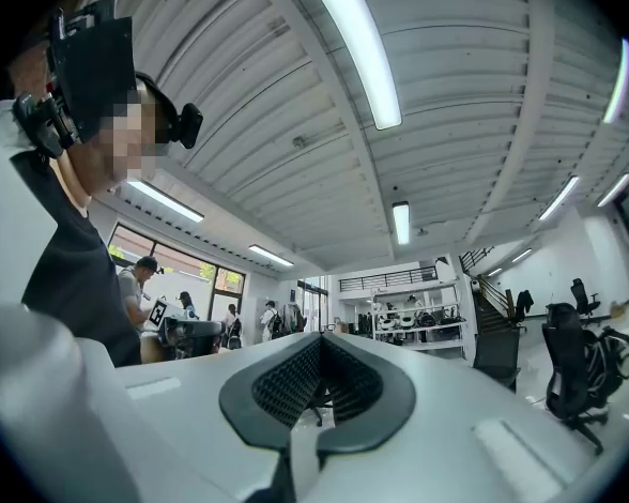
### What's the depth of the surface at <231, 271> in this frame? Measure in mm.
Around 4363 millimeters

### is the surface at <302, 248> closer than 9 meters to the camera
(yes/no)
Yes

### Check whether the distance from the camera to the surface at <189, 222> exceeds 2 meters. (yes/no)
Yes

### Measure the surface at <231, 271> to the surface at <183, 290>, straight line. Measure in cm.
Around 142.1 centimeters

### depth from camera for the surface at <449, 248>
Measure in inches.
Around 126.4 inches

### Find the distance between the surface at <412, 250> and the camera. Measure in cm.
Around 372.2 centimeters

